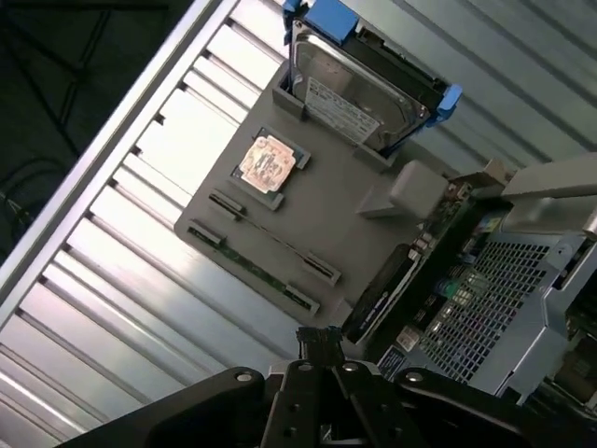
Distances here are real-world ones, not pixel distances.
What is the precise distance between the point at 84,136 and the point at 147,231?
3.137 feet

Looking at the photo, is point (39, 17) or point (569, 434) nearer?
point (569, 434)

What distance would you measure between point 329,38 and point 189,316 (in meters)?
0.281

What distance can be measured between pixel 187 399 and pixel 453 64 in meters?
0.400

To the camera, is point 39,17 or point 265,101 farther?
point 39,17

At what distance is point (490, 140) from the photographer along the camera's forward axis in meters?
0.374

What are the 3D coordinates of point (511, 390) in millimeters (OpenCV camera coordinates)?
(121, 91, 205)

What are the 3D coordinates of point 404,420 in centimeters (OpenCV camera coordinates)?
(2.3, 4.1, 7.9)

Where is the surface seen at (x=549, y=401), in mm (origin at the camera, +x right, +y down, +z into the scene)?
(248, 171, 357)

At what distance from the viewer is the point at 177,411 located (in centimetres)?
8.3

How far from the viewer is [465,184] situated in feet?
0.943

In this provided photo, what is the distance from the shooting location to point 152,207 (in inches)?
14.41

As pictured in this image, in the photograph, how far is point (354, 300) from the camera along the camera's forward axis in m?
0.358

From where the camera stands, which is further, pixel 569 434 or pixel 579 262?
pixel 579 262

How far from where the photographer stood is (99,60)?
1.124 meters

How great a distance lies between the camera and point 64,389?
0.366 meters

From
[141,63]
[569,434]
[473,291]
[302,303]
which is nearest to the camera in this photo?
[569,434]

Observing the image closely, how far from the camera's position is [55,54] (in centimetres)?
112.6

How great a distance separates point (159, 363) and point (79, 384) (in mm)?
84

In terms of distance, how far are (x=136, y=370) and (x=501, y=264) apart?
34.8 cm

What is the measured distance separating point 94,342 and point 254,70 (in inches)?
12.44

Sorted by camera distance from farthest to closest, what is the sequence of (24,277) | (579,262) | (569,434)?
(24,277) > (579,262) > (569,434)

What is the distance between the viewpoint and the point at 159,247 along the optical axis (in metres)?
0.366
